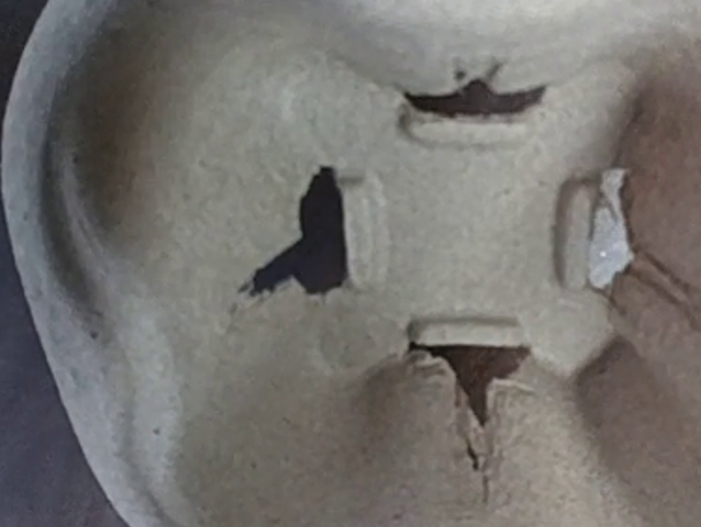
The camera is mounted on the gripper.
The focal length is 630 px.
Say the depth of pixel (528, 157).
About 9.5 cm.

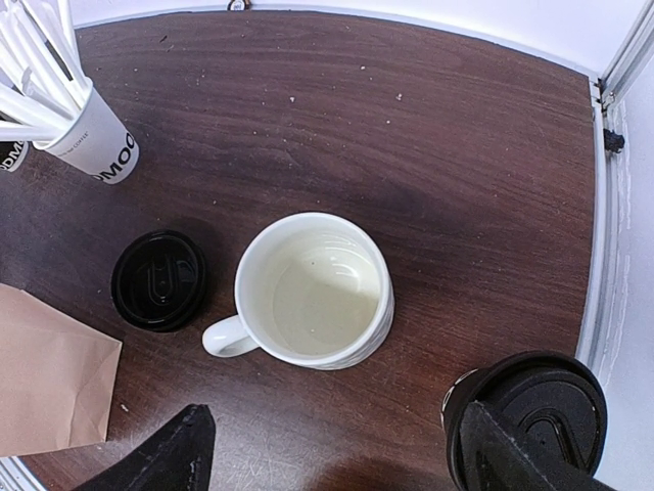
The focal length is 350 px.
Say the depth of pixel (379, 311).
About 18.4 cm.

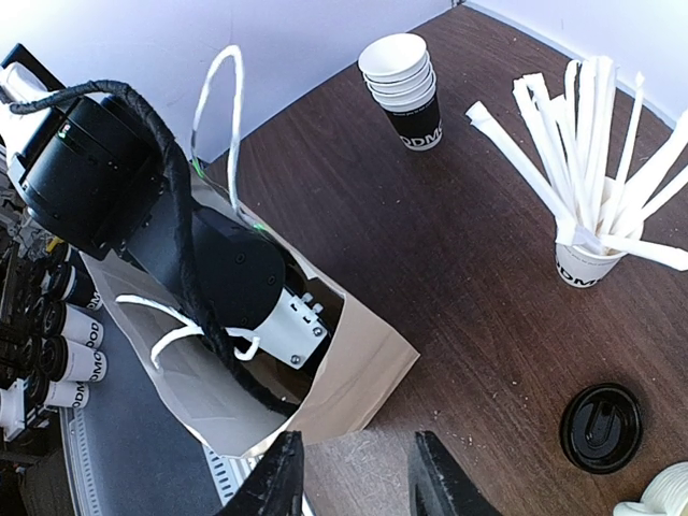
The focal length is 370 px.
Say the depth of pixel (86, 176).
About 15.3 cm.

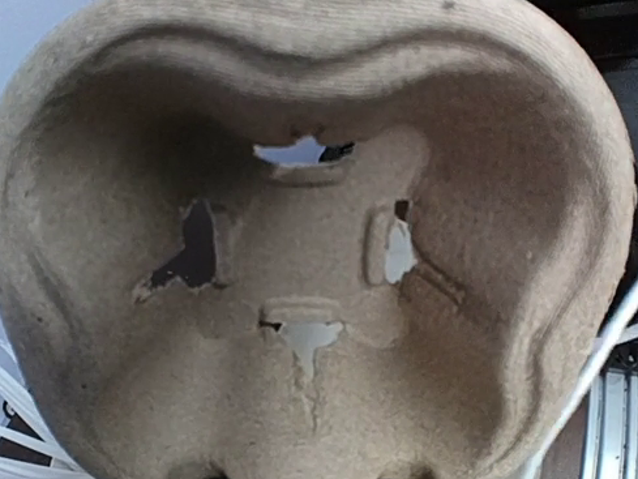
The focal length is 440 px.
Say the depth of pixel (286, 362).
About 10.0 cm.

